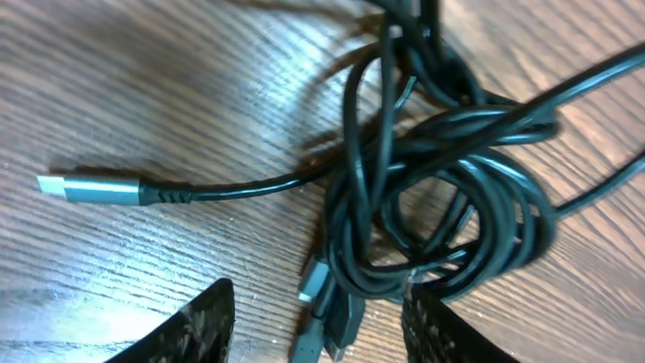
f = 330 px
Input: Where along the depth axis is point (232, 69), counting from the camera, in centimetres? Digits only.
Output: 11.0
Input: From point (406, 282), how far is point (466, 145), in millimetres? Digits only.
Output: 55
